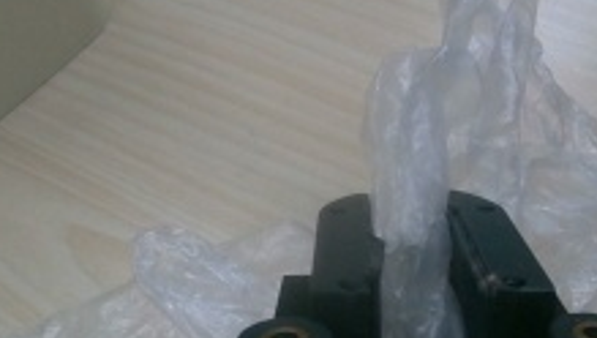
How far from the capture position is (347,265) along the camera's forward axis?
82 millimetres

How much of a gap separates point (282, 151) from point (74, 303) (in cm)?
8.5

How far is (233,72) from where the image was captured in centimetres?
24.5

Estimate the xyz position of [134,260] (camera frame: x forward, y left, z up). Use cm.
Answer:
(18.4, 4.9, -2.8)

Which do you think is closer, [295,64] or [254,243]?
[254,243]

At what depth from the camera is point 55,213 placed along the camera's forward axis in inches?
8.12

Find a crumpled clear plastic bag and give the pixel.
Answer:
(535, 186)

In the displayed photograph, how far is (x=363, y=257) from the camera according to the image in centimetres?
8.5

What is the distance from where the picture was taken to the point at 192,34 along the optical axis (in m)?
0.260

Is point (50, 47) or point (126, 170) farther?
point (50, 47)

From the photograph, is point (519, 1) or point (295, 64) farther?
point (295, 64)

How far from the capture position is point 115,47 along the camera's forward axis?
0.257 metres

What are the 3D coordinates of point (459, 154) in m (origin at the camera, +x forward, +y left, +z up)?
(0.133, -0.037, 0.003)

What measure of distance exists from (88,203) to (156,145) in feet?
0.103

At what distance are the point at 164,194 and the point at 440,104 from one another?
0.109 metres

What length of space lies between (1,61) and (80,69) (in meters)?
0.032

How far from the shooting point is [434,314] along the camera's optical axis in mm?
88

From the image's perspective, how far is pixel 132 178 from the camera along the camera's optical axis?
21.4 cm
